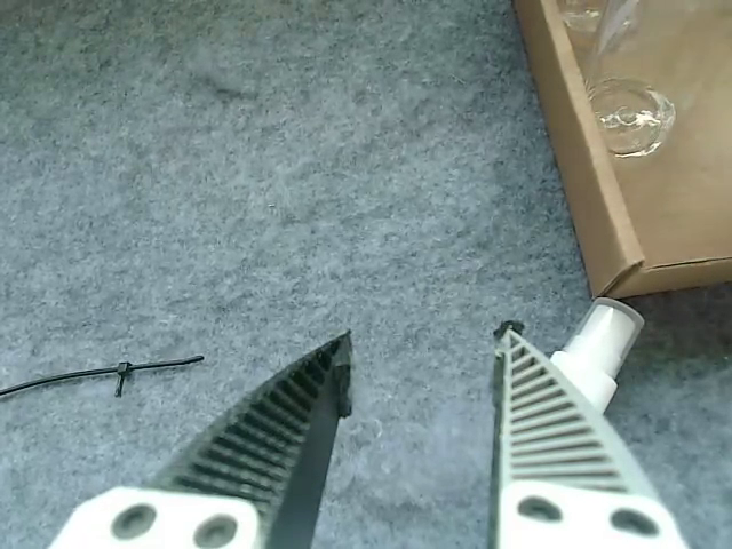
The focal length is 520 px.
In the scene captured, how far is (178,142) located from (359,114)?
0.283ft

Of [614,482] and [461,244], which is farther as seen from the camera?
[461,244]

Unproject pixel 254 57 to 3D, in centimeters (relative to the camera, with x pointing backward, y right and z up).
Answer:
(-24.9, -5.3, 10.4)

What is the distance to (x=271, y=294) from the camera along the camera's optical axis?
21.2cm

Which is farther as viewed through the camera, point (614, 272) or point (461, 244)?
point (461, 244)

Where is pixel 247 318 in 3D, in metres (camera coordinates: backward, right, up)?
(-0.211, -0.048, -0.018)

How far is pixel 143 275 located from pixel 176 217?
0.029m

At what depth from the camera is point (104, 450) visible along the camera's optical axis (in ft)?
0.676

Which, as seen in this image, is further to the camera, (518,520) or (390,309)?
(390,309)

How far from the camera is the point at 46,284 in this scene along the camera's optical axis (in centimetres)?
23.3

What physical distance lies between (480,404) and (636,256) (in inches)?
2.88

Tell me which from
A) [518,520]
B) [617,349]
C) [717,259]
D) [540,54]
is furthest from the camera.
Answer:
[540,54]

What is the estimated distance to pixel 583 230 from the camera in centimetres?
18.5

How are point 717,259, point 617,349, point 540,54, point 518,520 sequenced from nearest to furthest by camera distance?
point 518,520
point 717,259
point 617,349
point 540,54

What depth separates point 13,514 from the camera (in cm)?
20.5

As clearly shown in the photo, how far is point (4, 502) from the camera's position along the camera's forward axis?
0.680 ft

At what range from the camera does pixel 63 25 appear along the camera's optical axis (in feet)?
0.914

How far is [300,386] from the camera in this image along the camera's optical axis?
0.110m

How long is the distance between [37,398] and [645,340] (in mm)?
241

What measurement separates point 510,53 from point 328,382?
0.178 meters

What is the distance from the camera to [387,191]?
216mm

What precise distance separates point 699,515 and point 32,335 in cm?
26.6

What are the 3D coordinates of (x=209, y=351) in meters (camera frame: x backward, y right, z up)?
(-0.210, -0.063, -0.031)
